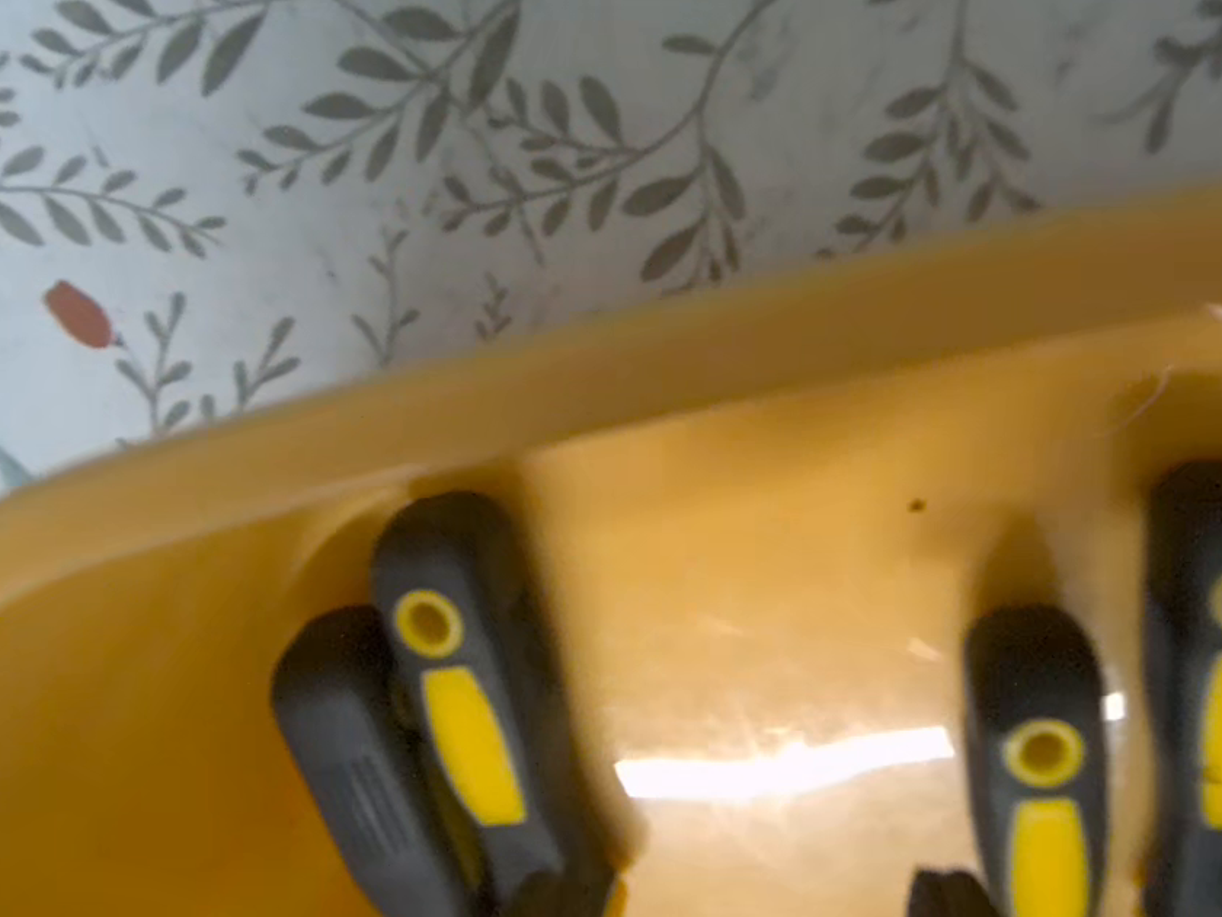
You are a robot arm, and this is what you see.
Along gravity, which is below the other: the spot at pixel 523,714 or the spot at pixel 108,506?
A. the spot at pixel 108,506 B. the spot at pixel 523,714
B
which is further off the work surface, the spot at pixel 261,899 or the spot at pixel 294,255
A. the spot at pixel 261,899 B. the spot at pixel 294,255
A
